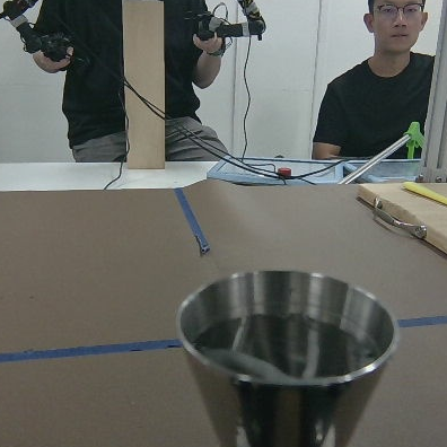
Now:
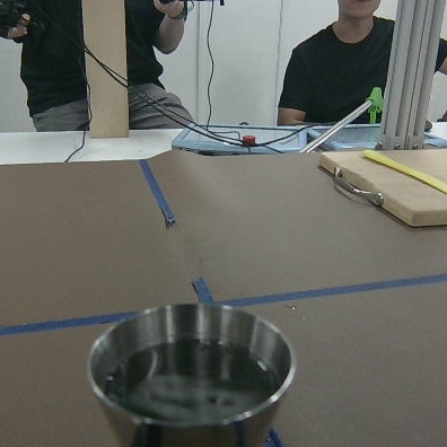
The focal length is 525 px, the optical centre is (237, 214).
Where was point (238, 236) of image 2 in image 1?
[274, 266]
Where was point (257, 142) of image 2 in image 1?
[293, 175]
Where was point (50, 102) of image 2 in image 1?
[89, 134]
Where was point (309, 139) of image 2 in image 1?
[346, 173]
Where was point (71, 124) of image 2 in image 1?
[109, 156]
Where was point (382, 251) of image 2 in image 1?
[426, 285]
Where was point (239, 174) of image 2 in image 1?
[275, 204]
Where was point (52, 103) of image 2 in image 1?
[91, 135]
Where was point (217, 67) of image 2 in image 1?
[253, 102]
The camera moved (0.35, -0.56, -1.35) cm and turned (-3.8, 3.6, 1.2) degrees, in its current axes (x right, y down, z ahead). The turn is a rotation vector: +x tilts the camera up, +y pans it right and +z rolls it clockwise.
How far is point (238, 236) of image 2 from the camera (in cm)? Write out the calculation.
Match in image 1: (274, 266)
Lens distortion: small
With the camera's turn undone = (274, 266) rotated by (3.8, -3.6, -1.2) degrees = (242, 230)
Disparity in y = 230 - 236 = -6 px, too small to triangulate
Depth by eye ≈ 48.6 cm
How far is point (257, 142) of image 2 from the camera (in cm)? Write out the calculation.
Match in image 1: (293, 175)
Lens distortion: small
With the camera's turn undone = (293, 175) rotated by (3.8, -3.6, -1.2) degrees = (259, 139)
Disparity in y = 139 - 142 = -3 px, too small to triangulate
Depth by eye ≈ 117.5 cm
